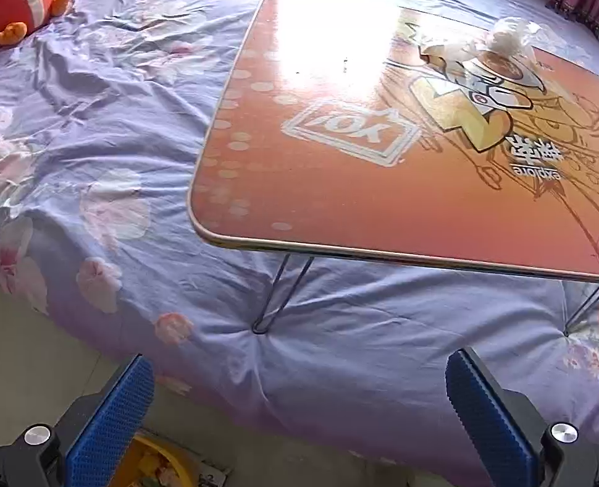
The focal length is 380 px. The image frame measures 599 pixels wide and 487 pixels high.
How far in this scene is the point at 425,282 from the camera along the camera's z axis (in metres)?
0.478

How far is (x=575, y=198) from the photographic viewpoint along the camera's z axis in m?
0.250

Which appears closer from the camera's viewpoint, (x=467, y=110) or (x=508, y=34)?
(x=467, y=110)

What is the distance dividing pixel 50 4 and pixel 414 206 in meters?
1.108

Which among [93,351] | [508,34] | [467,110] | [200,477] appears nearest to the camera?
[467,110]

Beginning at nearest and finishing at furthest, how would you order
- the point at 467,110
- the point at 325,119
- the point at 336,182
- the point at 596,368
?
1. the point at 336,182
2. the point at 325,119
3. the point at 467,110
4. the point at 596,368

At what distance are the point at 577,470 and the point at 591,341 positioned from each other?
594mm

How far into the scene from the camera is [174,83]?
672 millimetres

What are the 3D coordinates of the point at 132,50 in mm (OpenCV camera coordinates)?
(-383, -443, 729)

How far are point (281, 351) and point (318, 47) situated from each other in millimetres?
330

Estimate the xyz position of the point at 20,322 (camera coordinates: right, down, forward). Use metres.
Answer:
(-0.790, 0.221, 0.845)

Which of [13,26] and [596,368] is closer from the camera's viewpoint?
[596,368]

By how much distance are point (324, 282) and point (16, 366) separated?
913mm

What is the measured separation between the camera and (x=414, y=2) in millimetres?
1002

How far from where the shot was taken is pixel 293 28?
1.117 ft

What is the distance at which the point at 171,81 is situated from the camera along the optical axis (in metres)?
0.676

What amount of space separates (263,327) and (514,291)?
1.178ft

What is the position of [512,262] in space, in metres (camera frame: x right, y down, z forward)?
(0.133, 0.011, 0.210)

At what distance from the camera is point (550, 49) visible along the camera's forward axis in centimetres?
101.5

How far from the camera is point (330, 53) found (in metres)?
0.316

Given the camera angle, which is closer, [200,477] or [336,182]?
[336,182]

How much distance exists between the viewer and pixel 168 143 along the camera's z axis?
1.848 ft

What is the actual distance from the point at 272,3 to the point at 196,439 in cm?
85.3
